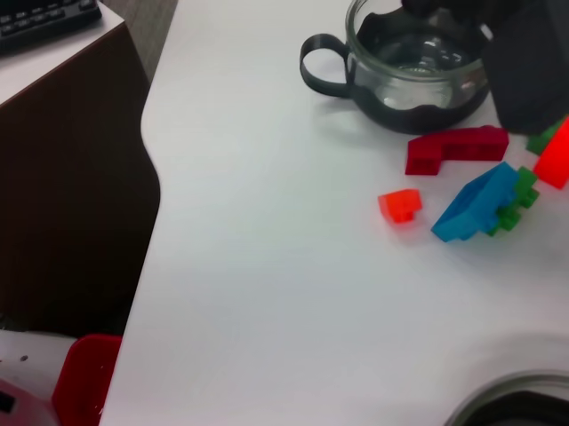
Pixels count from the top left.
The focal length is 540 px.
- sensor-to-point column 129, row 185 distance: 80.1 cm.
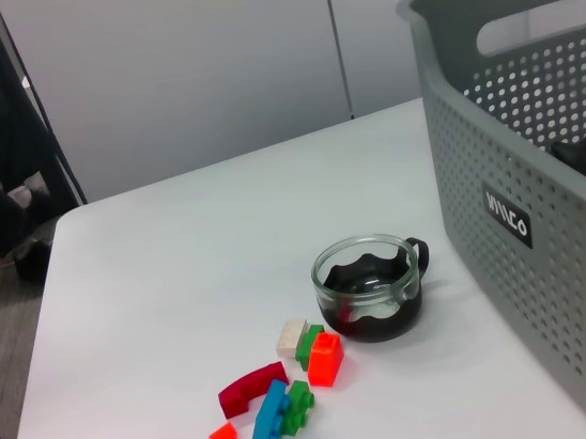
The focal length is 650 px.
- sensor-to-storage bin @ column 531, row 183 distance: 32.7 cm.
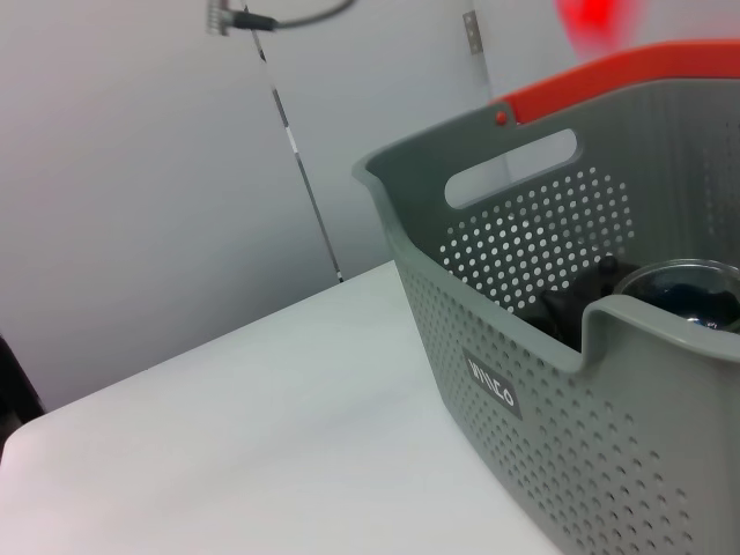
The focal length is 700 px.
- sensor-to-point column 599, row 532 distance: 31.0 cm.
